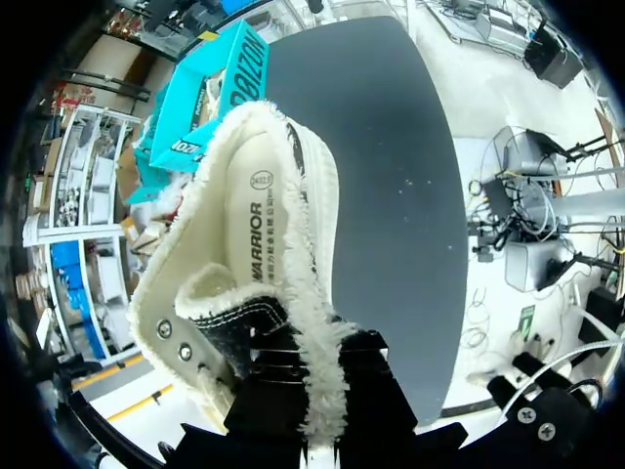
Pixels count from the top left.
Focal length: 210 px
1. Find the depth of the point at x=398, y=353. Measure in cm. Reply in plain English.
It's 36.3 cm away.
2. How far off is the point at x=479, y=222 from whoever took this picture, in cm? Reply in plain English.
Depth: 78.0 cm.
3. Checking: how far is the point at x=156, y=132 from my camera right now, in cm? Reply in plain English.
Somewhere near 38.7 cm.
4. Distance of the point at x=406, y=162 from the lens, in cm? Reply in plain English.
It's roughly 34.0 cm from the lens.
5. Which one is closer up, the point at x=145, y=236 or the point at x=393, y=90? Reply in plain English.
the point at x=393, y=90
